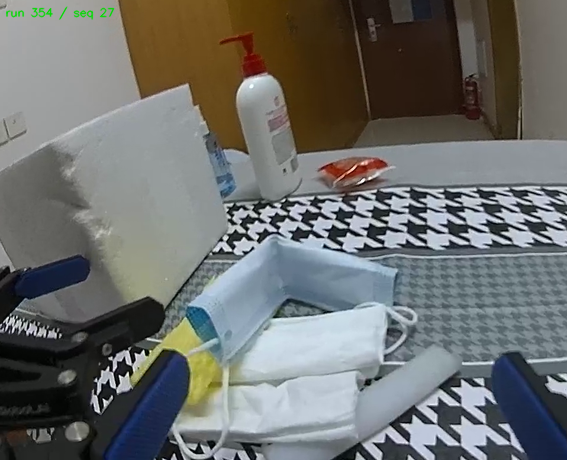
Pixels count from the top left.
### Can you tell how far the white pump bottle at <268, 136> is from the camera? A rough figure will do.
395 mm

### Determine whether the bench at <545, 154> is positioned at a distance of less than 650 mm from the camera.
yes

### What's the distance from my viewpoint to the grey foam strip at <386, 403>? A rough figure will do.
153 mm

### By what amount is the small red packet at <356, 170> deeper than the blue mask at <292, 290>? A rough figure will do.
141 mm

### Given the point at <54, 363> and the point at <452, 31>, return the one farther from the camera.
the point at <452, 31>

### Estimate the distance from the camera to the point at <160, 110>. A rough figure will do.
289 mm

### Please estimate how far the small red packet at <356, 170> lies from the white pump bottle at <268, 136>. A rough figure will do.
105 mm

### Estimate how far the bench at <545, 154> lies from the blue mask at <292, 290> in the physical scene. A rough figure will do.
375 mm

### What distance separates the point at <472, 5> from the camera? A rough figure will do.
2581 mm

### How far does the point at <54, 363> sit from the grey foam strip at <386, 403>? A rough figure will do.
149 mm

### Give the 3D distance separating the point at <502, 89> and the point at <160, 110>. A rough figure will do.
2711 mm

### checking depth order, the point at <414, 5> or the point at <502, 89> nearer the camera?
the point at <502, 89>

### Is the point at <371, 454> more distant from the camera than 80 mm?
yes

